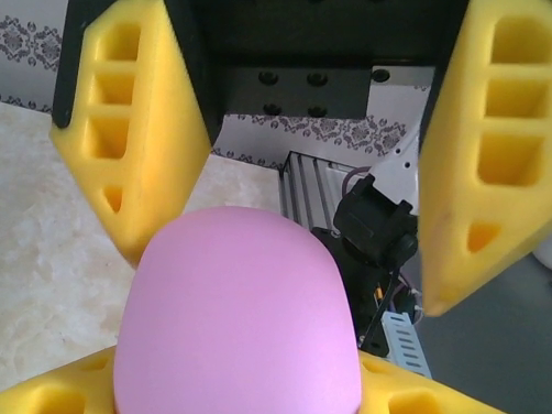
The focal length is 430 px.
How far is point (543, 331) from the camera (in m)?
0.579
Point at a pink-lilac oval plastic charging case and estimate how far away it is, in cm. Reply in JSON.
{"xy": [235, 381], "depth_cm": 6.3}
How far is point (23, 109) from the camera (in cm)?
66.6
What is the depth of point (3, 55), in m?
0.698
